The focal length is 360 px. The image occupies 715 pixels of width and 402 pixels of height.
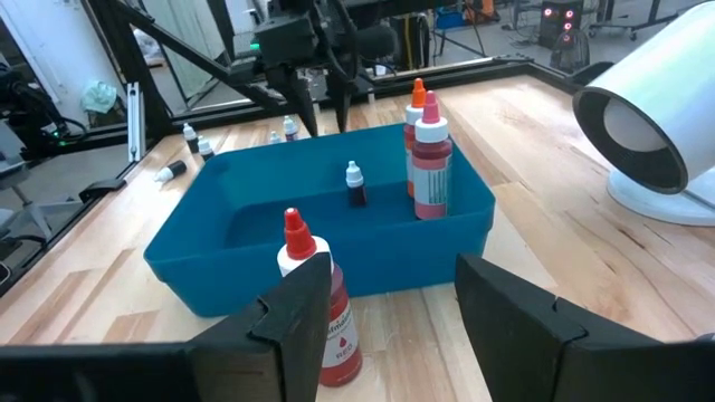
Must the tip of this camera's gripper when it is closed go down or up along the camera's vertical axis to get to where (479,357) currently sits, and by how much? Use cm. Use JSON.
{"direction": "down", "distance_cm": 2.0}

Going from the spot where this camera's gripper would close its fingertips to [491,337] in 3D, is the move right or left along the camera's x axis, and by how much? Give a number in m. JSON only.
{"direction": "right", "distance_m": 0.021}

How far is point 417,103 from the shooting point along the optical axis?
1.082 feet

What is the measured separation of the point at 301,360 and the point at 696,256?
33.1cm

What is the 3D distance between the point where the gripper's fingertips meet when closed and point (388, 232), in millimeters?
135

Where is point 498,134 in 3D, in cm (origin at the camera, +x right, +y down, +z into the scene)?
(19.4, -9.3, 49.5)

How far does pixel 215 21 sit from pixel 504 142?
14.367 feet

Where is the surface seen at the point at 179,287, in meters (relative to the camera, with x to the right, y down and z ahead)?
(-0.128, 0.061, 0.262)

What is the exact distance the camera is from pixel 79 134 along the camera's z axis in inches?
28.18

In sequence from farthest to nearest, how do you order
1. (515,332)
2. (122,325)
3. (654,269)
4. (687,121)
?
(122,325), (654,269), (687,121), (515,332)

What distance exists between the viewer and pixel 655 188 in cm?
29.3

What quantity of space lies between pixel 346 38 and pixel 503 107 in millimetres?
326

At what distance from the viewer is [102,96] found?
3.092 m

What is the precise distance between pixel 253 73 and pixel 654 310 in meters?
0.400

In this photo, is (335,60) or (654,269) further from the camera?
(335,60)

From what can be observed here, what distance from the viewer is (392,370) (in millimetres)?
230

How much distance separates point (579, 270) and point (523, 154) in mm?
200

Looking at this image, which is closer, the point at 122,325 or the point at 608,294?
the point at 608,294

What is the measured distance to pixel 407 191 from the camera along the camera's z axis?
0.403 m

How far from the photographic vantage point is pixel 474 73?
28.14 inches

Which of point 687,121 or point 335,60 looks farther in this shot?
point 335,60

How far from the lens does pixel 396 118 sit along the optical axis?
24.23 inches

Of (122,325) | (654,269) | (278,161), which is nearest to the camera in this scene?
(654,269)

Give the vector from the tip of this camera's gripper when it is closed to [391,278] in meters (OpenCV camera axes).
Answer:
(0.016, 0.038, 0.163)

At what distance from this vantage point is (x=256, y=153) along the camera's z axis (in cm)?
39.6

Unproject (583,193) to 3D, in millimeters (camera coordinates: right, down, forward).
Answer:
(224, -9, 356)

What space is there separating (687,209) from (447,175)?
0.198 metres
